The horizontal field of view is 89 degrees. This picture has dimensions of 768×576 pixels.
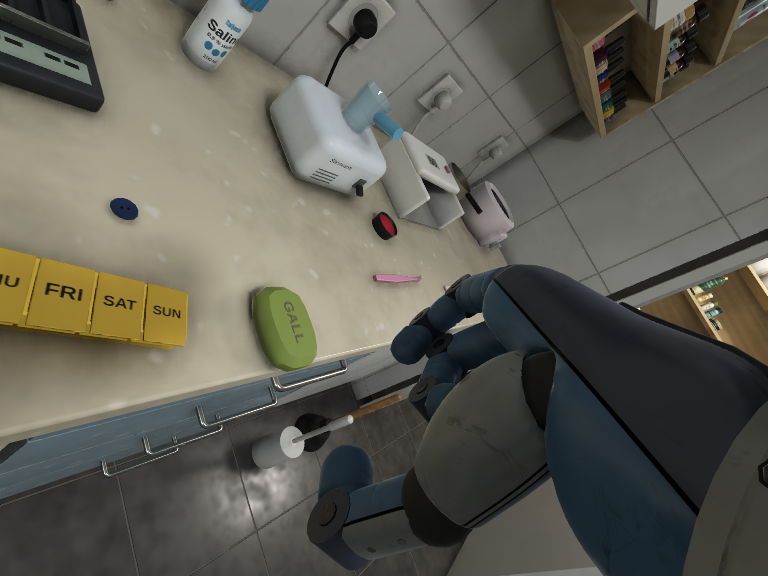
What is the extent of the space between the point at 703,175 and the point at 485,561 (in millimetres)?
1596

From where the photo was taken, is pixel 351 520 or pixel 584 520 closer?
pixel 584 520

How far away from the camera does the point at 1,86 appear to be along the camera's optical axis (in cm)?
28.6

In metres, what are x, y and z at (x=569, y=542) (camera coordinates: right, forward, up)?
(0.706, 1.478, -0.968)

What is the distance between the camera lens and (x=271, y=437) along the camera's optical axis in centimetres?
118.6

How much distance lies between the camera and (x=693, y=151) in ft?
3.53

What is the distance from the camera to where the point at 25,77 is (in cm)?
28.7

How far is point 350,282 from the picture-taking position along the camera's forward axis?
52.6 cm

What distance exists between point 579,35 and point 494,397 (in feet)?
2.82

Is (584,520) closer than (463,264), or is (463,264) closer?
(584,520)

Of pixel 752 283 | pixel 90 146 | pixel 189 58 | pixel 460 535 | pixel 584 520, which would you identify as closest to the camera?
pixel 584 520

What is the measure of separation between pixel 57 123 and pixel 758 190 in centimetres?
141.5

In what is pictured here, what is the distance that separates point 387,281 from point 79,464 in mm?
637

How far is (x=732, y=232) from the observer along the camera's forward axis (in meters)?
1.03

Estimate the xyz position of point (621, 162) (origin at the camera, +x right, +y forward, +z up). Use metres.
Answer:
(0.713, 1.166, 0.377)

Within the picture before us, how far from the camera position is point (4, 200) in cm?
25.4

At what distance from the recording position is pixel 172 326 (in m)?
0.28

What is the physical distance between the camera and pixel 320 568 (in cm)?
121.4

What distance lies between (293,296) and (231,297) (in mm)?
58

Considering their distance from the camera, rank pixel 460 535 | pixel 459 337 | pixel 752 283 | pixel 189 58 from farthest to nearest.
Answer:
pixel 752 283 > pixel 189 58 > pixel 459 337 > pixel 460 535

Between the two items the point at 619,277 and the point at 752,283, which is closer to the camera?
the point at 619,277

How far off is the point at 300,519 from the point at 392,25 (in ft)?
4.42

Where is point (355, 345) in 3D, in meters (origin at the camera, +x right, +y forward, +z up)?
(-0.035, 0.472, -0.070)
